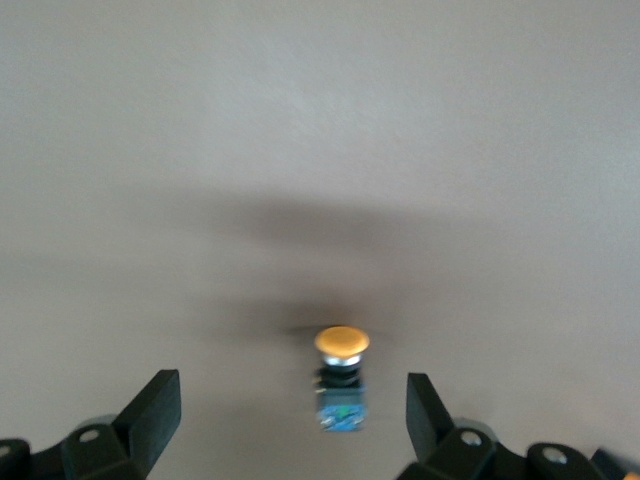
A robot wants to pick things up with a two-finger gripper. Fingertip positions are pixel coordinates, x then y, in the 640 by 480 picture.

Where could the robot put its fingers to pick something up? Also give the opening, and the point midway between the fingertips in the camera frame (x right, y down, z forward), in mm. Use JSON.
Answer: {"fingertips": [[304, 367], [373, 372]], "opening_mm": 57, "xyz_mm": [14, 106, 317]}

